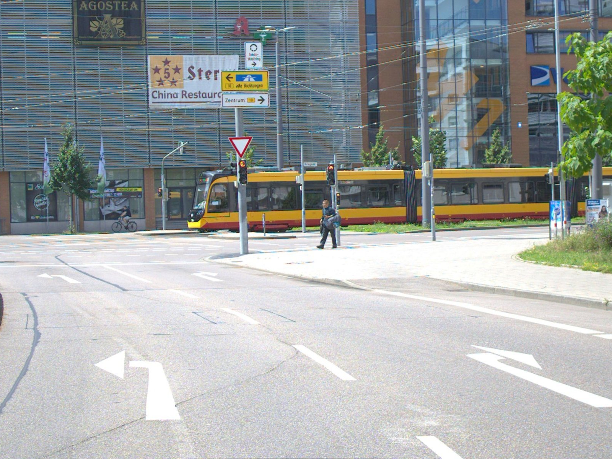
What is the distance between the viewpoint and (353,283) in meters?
27.5

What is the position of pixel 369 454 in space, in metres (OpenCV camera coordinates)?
(0.40, 1.41, 8.24)

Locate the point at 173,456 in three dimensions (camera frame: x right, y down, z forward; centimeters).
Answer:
(-83, 141, 819)

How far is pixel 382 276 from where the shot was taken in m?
28.8

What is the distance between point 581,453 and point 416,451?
3.39 ft

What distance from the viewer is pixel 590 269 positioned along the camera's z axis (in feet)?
88.6

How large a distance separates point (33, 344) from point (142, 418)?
589 cm

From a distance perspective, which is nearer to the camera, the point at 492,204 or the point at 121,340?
the point at 121,340

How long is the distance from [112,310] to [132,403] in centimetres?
1038

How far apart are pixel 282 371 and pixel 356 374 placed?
739 mm

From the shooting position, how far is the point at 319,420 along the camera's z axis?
9.59 m

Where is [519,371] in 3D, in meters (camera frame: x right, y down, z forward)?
(2.03, 1.34, 12.51)

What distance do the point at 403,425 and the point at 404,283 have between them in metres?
17.6

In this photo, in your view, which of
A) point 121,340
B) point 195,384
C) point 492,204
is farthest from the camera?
point 492,204

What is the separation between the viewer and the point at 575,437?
8817 millimetres

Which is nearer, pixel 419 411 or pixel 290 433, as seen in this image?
pixel 290 433

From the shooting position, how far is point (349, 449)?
829 centimetres

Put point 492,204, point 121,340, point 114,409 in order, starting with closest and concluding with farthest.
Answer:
point 114,409 < point 121,340 < point 492,204

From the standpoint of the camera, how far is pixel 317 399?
1067 cm

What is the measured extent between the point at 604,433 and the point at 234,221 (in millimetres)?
61221

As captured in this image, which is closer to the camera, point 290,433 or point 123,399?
point 290,433

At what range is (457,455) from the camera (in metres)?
8.24

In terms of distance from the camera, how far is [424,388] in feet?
37.2
